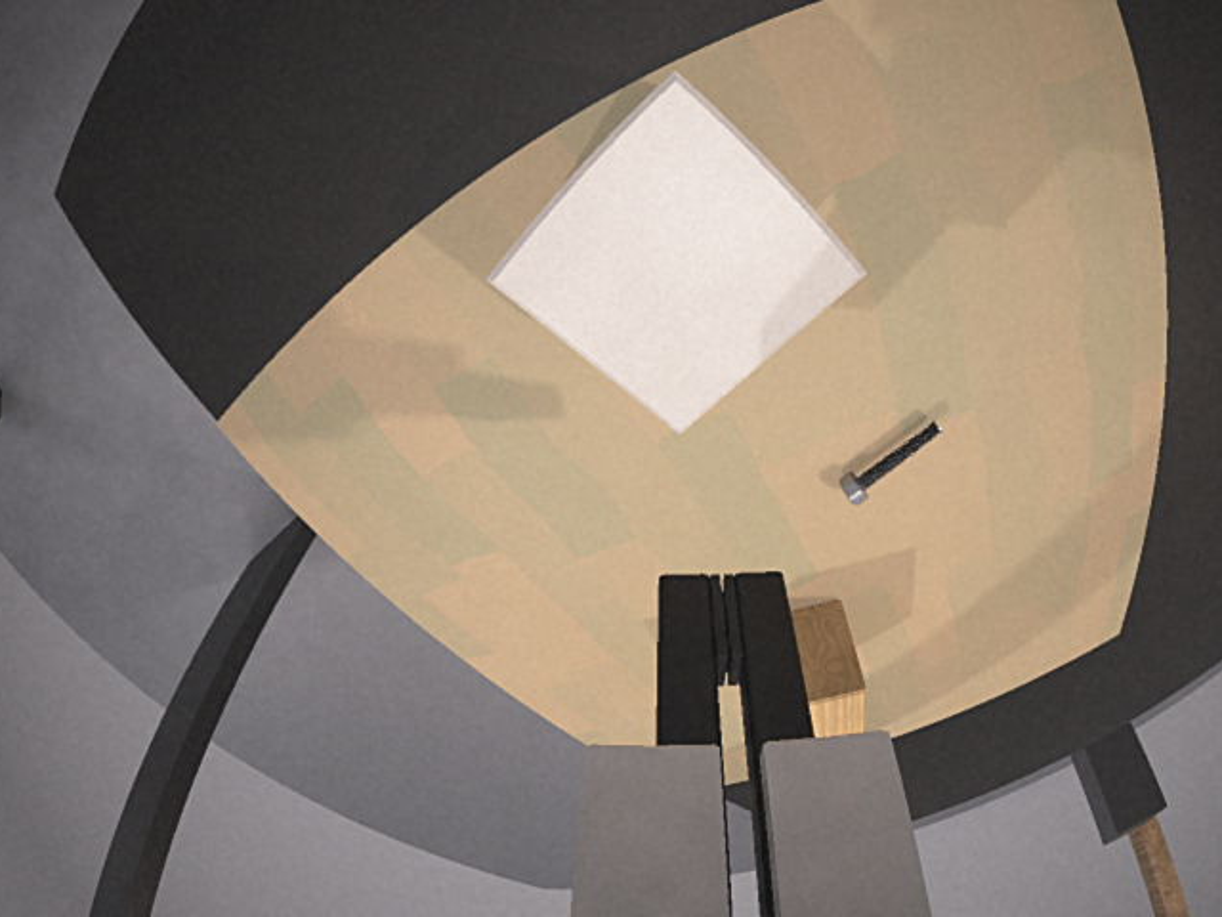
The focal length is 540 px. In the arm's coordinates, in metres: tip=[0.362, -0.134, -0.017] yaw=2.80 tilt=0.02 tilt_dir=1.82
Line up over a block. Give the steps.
Block: at (676, 256)
Where the gripper would land: (702, 429)
Error right in the picture: about -0.009 m
Error up in the picture: about 0.069 m
Picture right, in the arm's axes = (cos(yaw), sin(yaw)) = (cos(2.80), sin(2.80)) = (-0.942, 0.335)
Picture up, in the arm's axes = (-sin(yaw), cos(yaw)) = (-0.335, -0.942)
Move = error right * picture right + error up * picture up = -0.009 * (-0.942, 0.335) + 0.069 * (-0.335, -0.942) = (-0.015, -0.068) m
Goal = tip + move = (0.362, -0.134) + (-0.015, -0.068) = (0.347, -0.202) m
Distance to move = sqrt((-0.015)^2 + (-0.068)^2) = 0.070 m
Already lined up (within 0.02 m)? 0.070 >= 0.02, so no
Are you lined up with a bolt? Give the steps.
Bolt: at (884, 465)
Where the gripper would land: (702, 429)
Error right in the picture: about 0.061 m
Error up in the picture: about -0.011 m
Picture right, in the arm's axes = (cos(yaw), sin(yaw)) = (cos(2.80), sin(2.80)) = (-0.942, 0.335)
Picture up, in the arm's axes = (-sin(yaw), cos(yaw)) = (-0.335, -0.942)
Move = error right * picture right + error up * picture up = 0.061 * (-0.942, 0.335) + (-0.011) * (-0.335, -0.942) = (-0.054, 0.031) m
Goal = tip + move = (0.362, -0.134) + (-0.054, 0.031) = (0.308, -0.103) m
Distance to move = sqrt((-0.054)^2 + 0.031^2) = 0.062 m
Lined up (within 0.02 m)? 0.062 >= 0.02, so no
